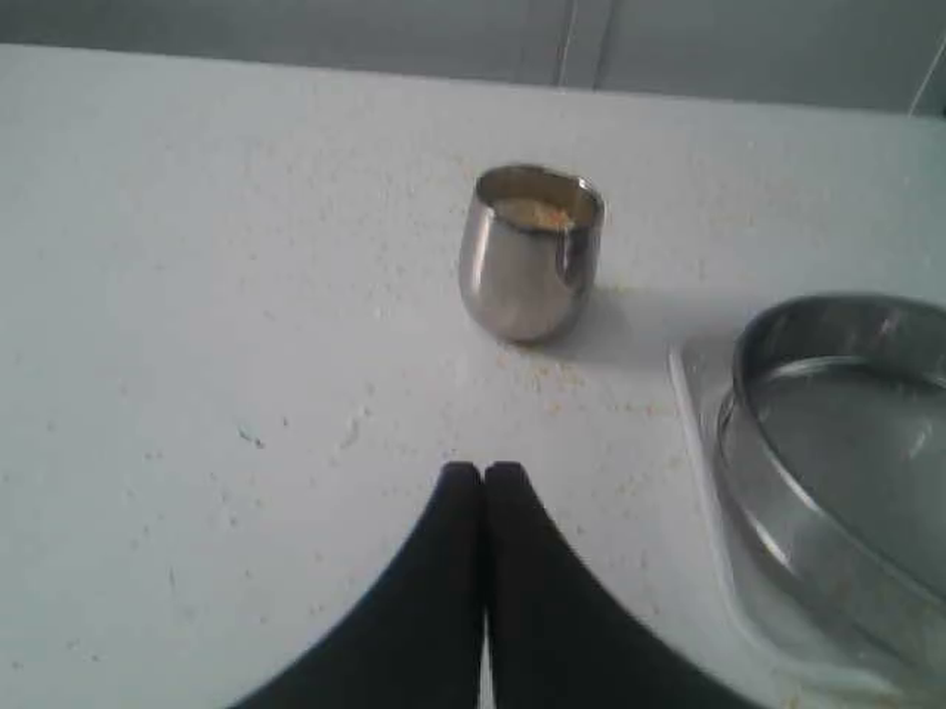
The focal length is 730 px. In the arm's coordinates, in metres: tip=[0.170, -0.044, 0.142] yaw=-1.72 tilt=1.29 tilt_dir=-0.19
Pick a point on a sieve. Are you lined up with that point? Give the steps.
Sieve: at (843, 442)
Going straight down, the gripper lands: below the image
Gap right in the image ≈ 0.196 m
Gap up in the image ≈ 0.166 m
Image right, in the arm's axes = (cos(yaw), sin(yaw)) = (cos(-1.72), sin(-1.72)) = (-0.149, -0.989)
Image up, in the arm's axes = (-sin(yaw), cos(yaw)) = (0.989, -0.149)
Move = gap right × image right + gap up × image up = 0.196 × (-0.149, -0.989) + 0.166 × (0.989, -0.149) = (0.135, -0.219) m
Target = tip + move = (0.170, -0.044) + (0.135, -0.219) = (0.305, -0.263) m
Length of the move = √(0.135² + (-0.219)²) = 0.257 m
Lined up (within 0.02 m)? 0.257 ≥ 0.02, so no
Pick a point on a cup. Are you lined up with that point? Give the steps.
Cup: at (531, 254)
Going straight down, the gripper lands: below the image
Gap right in the image ≈ 0.041 m
Gap up in the image ≈ 0.225 m
Image right, in the arm's axes = (cos(yaw), sin(yaw)) = (cos(-1.72), sin(-1.72)) = (-0.149, -0.989)
Image up, in the arm's axes = (-sin(yaw), cos(yaw)) = (0.989, -0.149)
Move = gap right × image right + gap up × image up = 0.041 × (-0.149, -0.989) + 0.225 × (0.989, -0.149) = (0.216, -0.074) m
Target = tip + move = (0.170, -0.044) + (0.216, -0.074) = (0.386, -0.118) m
Length of the move = √(0.216² + (-0.074)²) = 0.228 m
Lined up (within 0.02 m)? 0.228 ≥ 0.02, so no
